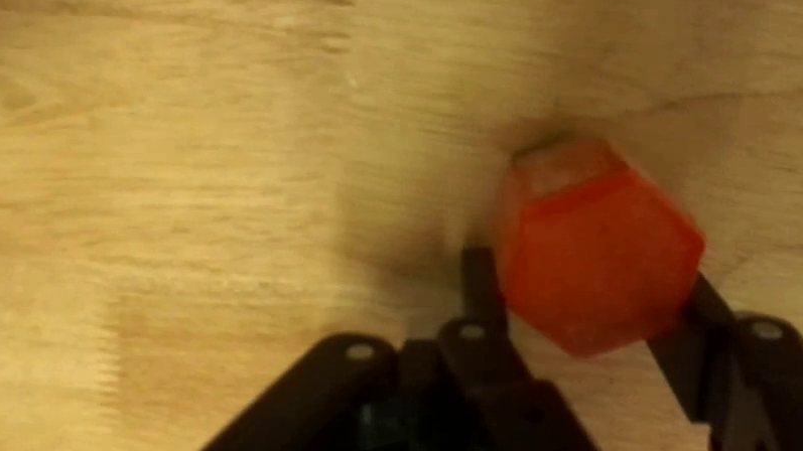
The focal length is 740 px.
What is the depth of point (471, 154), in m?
0.163
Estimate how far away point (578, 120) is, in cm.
16.0
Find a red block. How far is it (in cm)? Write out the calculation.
Location: (597, 240)
Endpoints: (523, 319), (648, 181)
Apparent span = sqrt((648 - 523)^2 + (319 - 181)^2) = 186 px
Physical span: about 3.5 cm
Distance from the camera = focal length * physical span / apparent span = 740 * 3.5 / 186 = 13.9 cm
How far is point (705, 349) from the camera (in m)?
0.135
